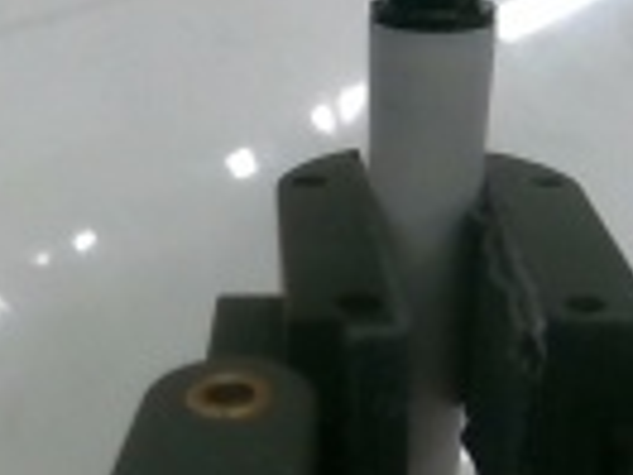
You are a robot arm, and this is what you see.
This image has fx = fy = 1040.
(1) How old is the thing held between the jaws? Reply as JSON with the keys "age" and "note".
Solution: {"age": null, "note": "The photo can't show how old it is."}
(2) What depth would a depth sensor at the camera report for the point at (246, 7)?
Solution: I'd say 0.168 metres.
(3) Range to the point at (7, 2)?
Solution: The point at (7, 2) sits about 0.159 metres away.
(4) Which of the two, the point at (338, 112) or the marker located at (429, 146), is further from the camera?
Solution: The more distant is the point at (338, 112).
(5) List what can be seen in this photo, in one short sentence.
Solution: There is a dark two-jawed gripper, a pale cylinder with a black end, and a shiny light surface with bright reflections.
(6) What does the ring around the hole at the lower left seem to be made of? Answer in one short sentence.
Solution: It seems to be made of a brass-like metal.
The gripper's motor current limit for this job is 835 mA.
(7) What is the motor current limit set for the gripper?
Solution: 835 mA
